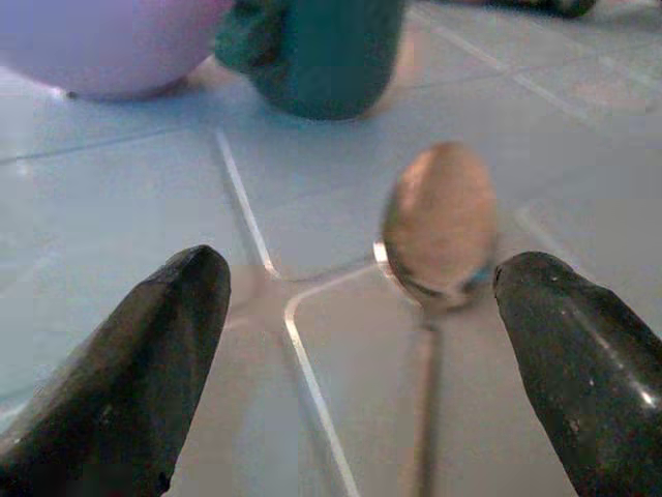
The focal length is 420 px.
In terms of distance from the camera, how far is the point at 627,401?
60 mm

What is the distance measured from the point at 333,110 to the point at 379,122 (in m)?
0.025

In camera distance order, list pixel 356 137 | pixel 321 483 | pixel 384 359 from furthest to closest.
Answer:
pixel 356 137 → pixel 384 359 → pixel 321 483

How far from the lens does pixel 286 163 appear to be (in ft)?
0.582

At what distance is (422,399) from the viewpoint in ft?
0.355

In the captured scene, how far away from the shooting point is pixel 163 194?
0.156m

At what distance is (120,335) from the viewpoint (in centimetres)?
6.4

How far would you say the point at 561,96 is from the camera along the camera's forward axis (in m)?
0.260

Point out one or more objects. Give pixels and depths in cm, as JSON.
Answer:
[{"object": "spoon", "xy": [438, 225], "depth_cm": 14.7}]

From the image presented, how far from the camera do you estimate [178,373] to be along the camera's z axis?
0.073 m

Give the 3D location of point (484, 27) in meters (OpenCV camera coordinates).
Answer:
(0.134, -0.187, 0.363)

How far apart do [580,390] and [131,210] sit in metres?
0.141

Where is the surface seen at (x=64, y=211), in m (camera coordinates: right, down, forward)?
(-0.092, -0.011, 0.146)

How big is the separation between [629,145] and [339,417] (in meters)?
0.214

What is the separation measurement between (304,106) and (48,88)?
0.446ft

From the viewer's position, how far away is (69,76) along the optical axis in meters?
0.181

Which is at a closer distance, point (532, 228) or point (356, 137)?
point (532, 228)

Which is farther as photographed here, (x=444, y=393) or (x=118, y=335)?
(x=444, y=393)
